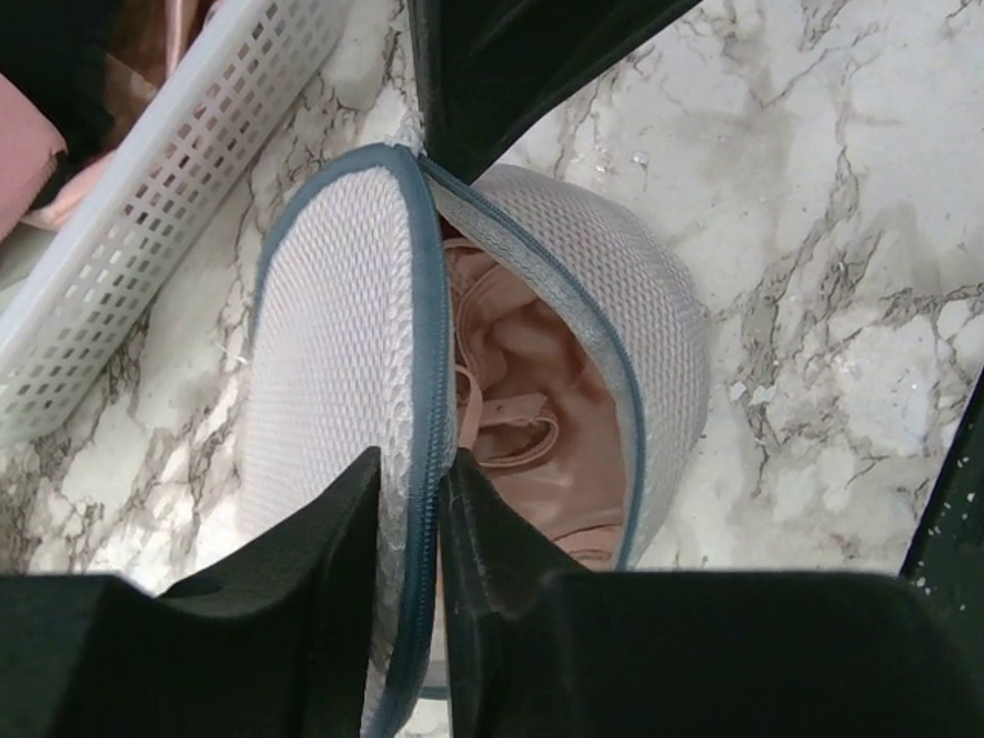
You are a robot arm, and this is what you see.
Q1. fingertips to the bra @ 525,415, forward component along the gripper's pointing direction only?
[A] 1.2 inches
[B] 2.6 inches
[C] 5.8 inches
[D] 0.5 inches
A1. [A]

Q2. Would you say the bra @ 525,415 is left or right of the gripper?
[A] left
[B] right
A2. [B]

